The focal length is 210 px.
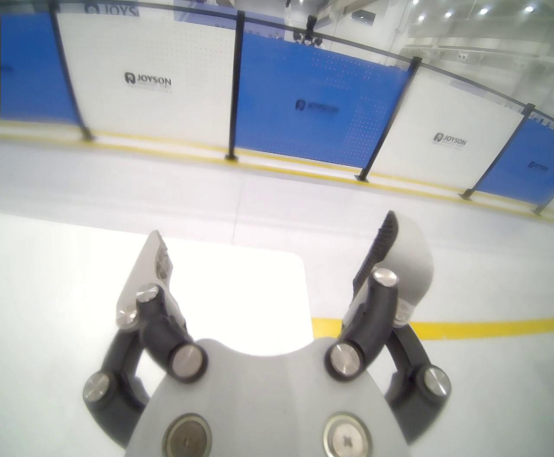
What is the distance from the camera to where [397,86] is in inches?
68.29

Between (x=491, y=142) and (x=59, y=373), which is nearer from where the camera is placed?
(x=59, y=373)

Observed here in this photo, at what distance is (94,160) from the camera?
168.1 centimetres

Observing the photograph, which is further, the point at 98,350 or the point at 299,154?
the point at 299,154

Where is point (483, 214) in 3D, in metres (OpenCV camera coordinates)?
(2.227, -0.041, 2.100)

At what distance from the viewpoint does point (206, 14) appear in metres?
1.42

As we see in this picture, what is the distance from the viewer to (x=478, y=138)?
79.12 inches

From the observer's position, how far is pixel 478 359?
3.168 ft

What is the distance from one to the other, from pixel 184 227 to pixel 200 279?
1020 mm

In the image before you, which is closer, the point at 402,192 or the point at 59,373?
the point at 59,373

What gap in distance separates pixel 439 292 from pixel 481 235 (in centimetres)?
105.7

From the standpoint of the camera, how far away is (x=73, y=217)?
1236 millimetres

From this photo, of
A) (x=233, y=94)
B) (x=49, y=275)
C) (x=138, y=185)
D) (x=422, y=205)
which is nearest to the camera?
(x=49, y=275)

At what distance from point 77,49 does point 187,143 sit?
3.529ft

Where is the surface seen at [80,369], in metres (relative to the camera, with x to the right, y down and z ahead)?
(-0.279, 0.218, 0.268)

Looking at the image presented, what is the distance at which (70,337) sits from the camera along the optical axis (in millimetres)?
294

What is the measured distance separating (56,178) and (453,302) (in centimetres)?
286.3

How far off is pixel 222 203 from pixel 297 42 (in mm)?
1362

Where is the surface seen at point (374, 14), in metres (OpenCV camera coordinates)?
(0.777, -1.598, 1.517)

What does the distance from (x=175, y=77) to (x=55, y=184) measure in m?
1.22

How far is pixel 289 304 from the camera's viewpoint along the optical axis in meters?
0.40

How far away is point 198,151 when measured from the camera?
6.623ft

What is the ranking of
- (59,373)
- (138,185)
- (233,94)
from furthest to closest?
1. (233,94)
2. (138,185)
3. (59,373)
